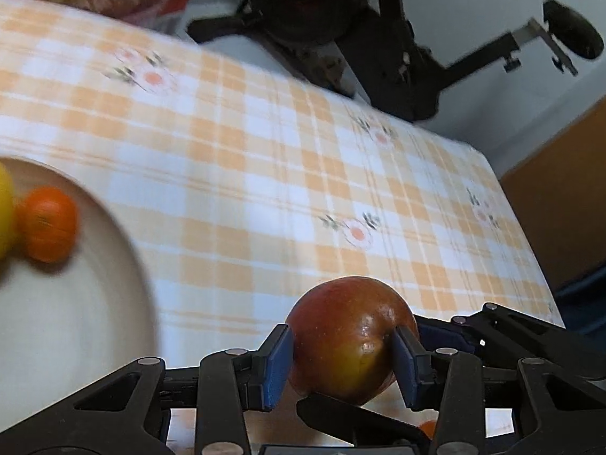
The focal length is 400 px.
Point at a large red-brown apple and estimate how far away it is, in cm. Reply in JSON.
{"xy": [351, 338], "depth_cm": 14.7}
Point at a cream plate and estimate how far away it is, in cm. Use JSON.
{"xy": [81, 317], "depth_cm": 18.2}
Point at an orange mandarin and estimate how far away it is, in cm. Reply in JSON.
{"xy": [49, 225], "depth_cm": 16.6}
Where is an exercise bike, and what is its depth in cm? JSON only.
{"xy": [348, 6], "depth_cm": 110.1}
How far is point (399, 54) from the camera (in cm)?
104.9
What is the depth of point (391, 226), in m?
0.386
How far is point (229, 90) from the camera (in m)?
0.356
